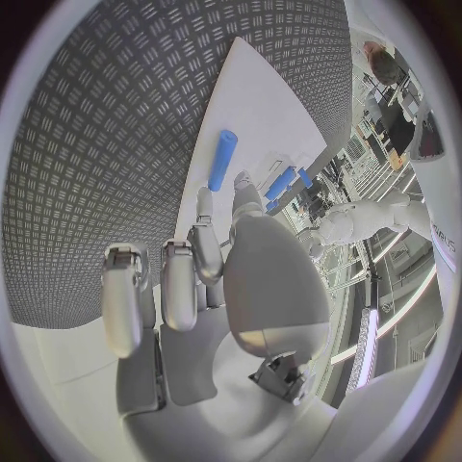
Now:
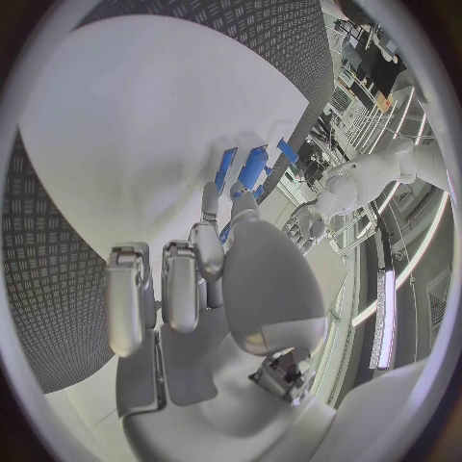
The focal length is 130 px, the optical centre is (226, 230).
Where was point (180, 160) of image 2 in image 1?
[254, 152]
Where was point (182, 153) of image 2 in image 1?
[257, 149]
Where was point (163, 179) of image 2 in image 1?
[242, 158]
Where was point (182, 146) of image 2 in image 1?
[259, 145]
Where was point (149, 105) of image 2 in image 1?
[260, 116]
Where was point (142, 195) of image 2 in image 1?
[230, 161]
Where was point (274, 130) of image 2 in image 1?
[299, 158]
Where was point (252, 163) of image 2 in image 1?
[286, 174]
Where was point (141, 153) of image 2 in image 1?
[245, 137]
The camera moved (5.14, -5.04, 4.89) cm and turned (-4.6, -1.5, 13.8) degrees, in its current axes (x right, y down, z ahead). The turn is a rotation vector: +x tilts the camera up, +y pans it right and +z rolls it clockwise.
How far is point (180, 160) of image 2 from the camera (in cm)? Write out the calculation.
In image 1: (254, 152)
Lens distortion: too large to triangulate
Depth by eye: about 8.8 cm
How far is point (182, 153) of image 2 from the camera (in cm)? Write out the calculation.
In image 1: (257, 149)
Lens distortion: too large to triangulate
Depth by eye: about 8.5 cm
